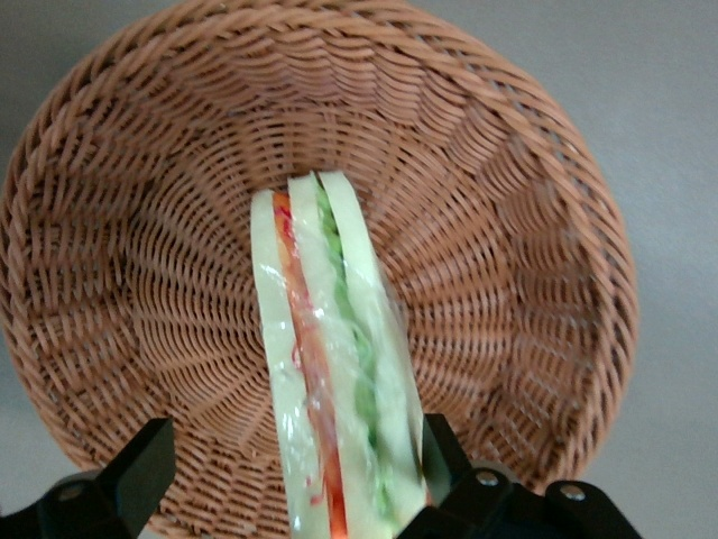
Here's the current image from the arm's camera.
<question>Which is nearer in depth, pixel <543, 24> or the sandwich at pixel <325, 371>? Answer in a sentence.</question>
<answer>Comparing pixel <543, 24> with the sandwich at pixel <325, 371>, the nearer to the camera is the sandwich at pixel <325, 371>.</answer>
